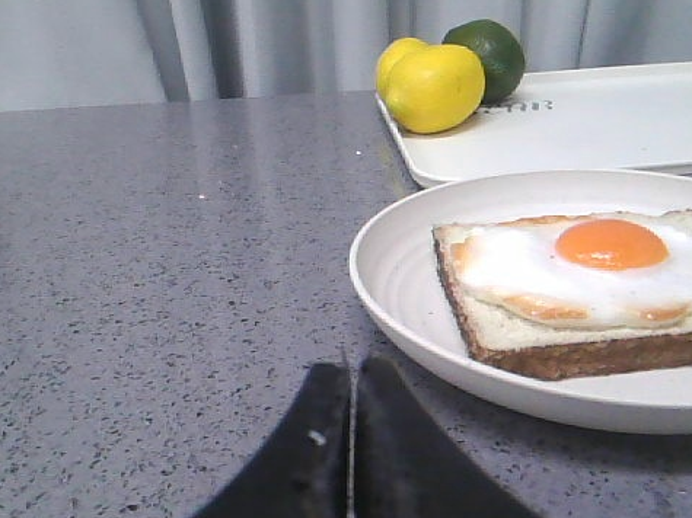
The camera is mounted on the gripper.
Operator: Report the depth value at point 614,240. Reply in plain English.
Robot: Depth: 28.7 cm.
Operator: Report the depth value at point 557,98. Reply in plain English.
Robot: Depth: 59.9 cm.
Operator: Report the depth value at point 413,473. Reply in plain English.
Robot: Depth: 8.1 cm.
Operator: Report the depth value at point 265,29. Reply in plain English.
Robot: Depth: 68.6 cm.
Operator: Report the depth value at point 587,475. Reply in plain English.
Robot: Depth: 21.2 cm.
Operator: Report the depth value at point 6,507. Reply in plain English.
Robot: Depth: 21.7 cm.
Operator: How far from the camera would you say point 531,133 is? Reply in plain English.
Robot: 51.6 cm, roughly.
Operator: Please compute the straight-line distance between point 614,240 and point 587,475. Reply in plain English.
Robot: Estimated: 10.9 cm.
